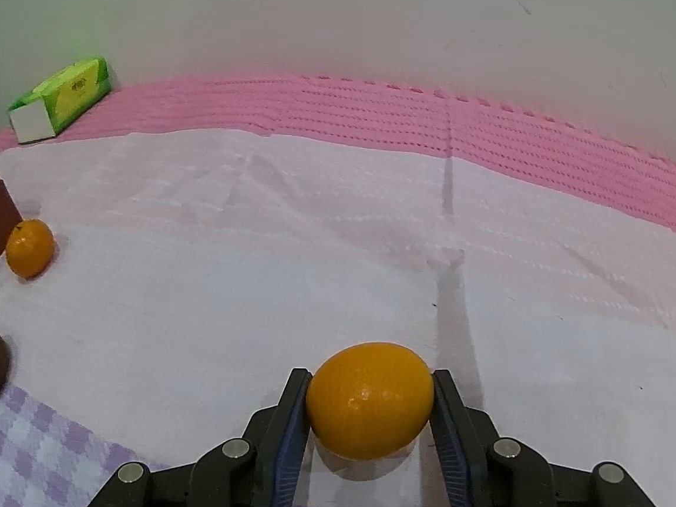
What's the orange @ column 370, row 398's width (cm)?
3.8 centimetres
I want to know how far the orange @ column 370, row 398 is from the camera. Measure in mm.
94 millimetres
